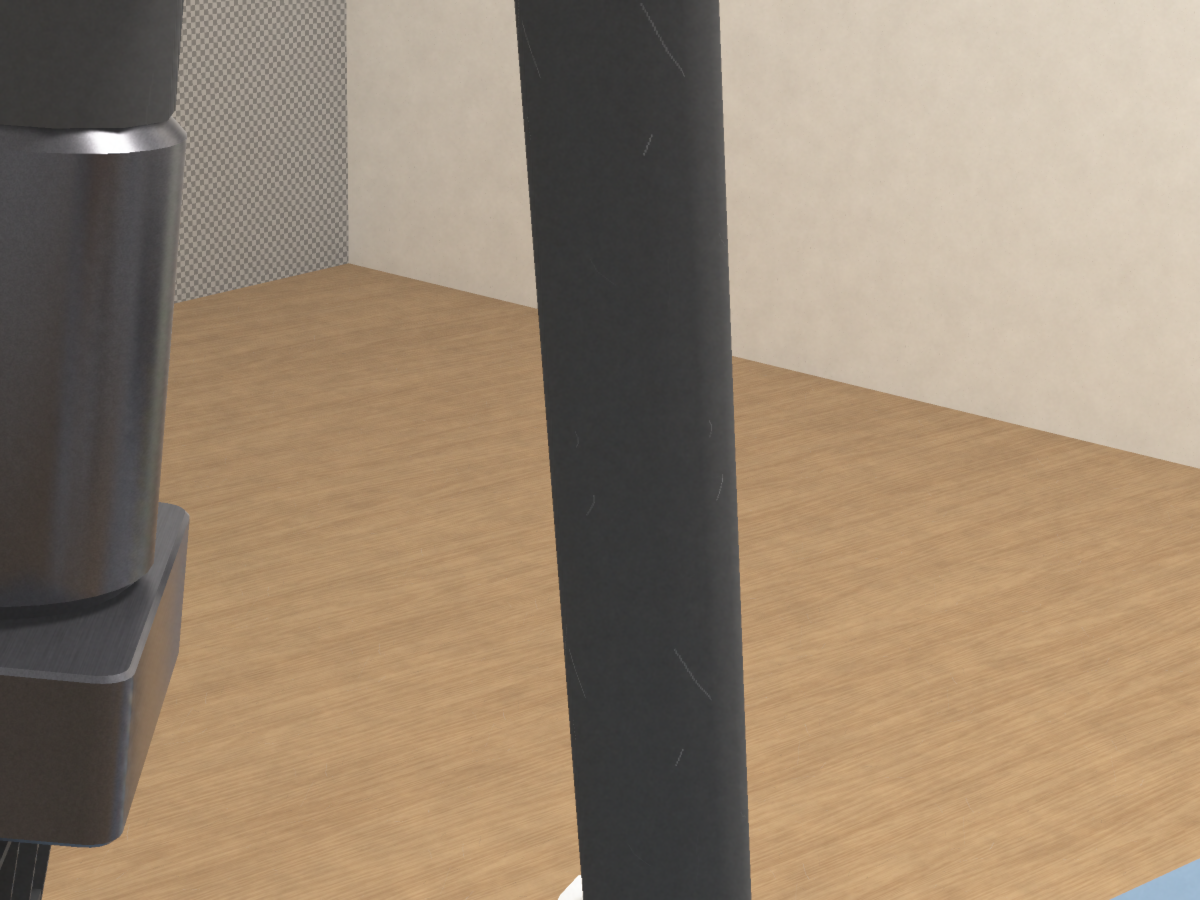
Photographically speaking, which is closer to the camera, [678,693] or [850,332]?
[678,693]

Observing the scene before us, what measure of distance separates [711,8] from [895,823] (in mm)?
2324

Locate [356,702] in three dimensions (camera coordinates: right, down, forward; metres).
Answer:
(-0.302, 0.313, 3.130)

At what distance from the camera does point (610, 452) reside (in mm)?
640

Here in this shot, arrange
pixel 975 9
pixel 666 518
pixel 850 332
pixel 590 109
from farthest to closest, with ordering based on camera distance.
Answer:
pixel 850 332 > pixel 975 9 > pixel 666 518 > pixel 590 109

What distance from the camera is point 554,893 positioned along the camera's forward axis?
2666 millimetres

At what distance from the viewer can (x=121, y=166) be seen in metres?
0.342

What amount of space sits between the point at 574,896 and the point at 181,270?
4306mm

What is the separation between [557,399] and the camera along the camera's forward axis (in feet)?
2.115

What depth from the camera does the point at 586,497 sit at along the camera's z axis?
65.0cm

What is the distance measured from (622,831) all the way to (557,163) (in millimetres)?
198

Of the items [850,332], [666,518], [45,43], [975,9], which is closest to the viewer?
[45,43]

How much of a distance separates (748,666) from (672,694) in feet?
8.554

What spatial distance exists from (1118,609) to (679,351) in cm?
295.4

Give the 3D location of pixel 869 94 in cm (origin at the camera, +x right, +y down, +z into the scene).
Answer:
(46.5, -61.3, 435.4)

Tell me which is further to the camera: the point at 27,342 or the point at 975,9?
the point at 975,9

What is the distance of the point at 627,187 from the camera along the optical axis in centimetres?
60.4

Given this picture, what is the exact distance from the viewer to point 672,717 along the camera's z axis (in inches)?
26.67

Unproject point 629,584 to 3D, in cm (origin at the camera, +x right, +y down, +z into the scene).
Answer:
(0.8, 3.5, 65.8)

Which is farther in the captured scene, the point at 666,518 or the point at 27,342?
the point at 666,518

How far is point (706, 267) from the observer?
0.624m

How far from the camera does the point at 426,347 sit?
15.391 ft

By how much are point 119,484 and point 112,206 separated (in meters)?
0.041
